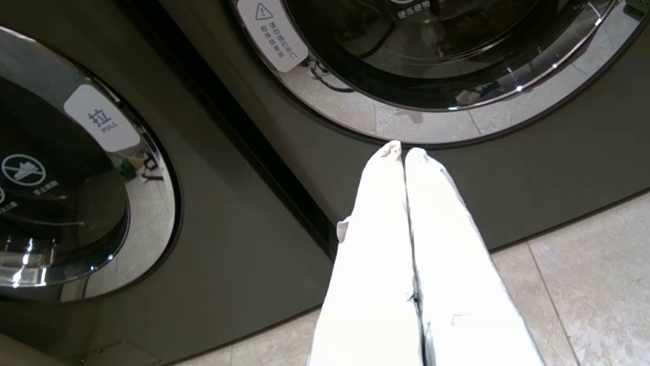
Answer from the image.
Input: Compute the depth of the surface at (264, 98) in camera coordinates.
Output: approx. 62.3 cm
Input: What is the distance between the camera and the surface at (127, 90)?
Output: approx. 61.8 cm
Input: Say the depth of the surface at (243, 97).
Output: approx. 63.7 cm
Input: Compute the depth difference, the surface at (608, 244) minus the surface at (65, 61).
Output: approx. 19.1 cm
Input: Order the surface at (611, 196) and the surface at (150, 65) by distance to the camera: which is closest?
Output: the surface at (150, 65)
